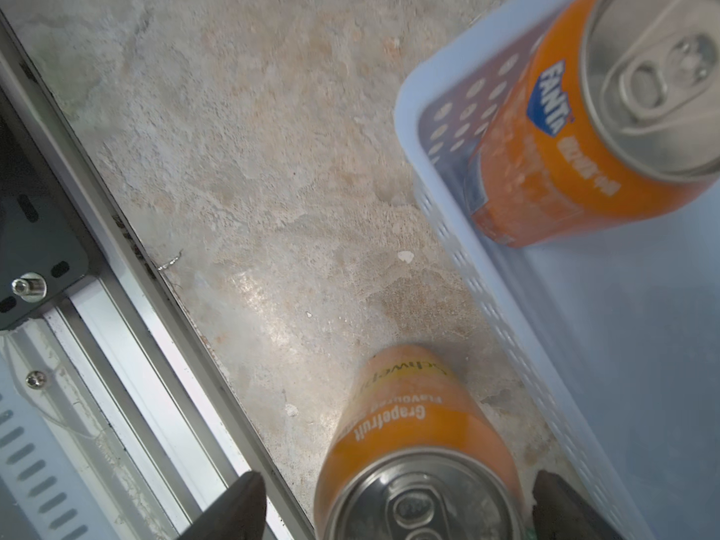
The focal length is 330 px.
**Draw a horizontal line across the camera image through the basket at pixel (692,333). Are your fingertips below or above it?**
In the camera image, the fingertips are below the basket at pixel (692,333).

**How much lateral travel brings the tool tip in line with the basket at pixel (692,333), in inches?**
6.9 in to the right, approximately.

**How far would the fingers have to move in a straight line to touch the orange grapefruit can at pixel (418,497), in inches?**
It measures 0.3 in.

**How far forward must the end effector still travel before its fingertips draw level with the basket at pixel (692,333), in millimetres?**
About 108 mm along the axis.

